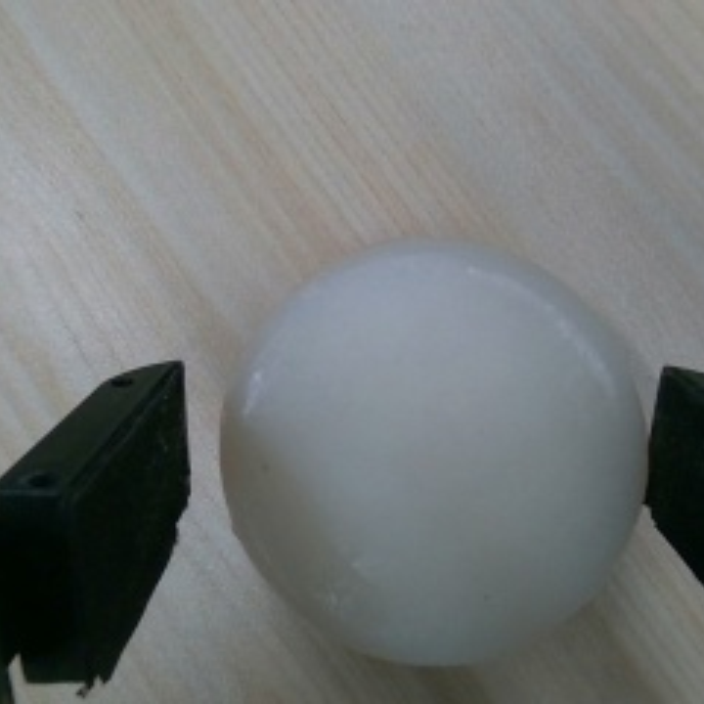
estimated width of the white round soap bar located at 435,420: 6 centimetres
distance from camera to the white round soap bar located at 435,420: 9 centimetres
